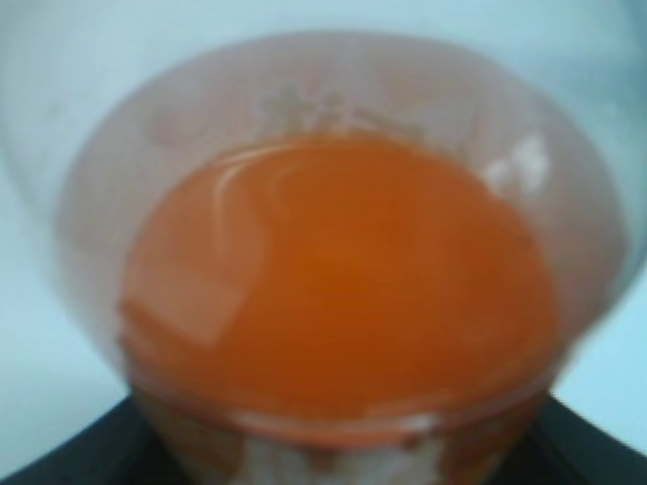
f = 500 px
The range from the camera to point 38,262 is 0.250 m.
The distance from the camera to point 53,439 is 0.190 m.
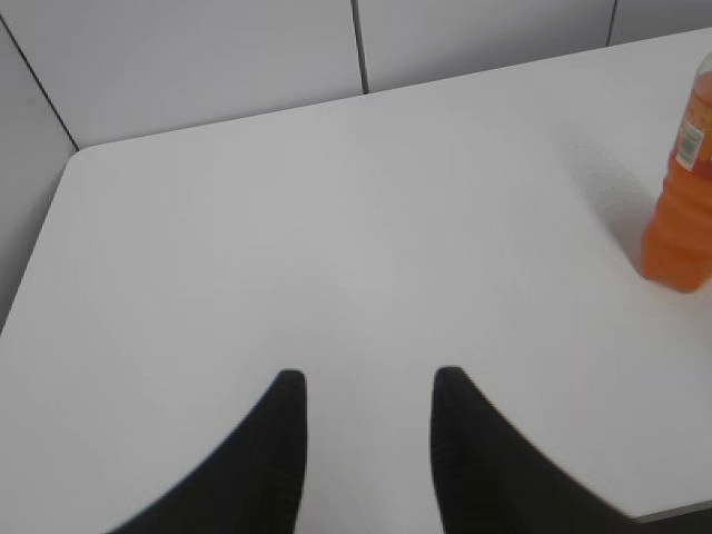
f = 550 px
The range from the camera to point 295,89 is 0.714 m.
The distance from the camera to point 325,140 is 0.644 m.
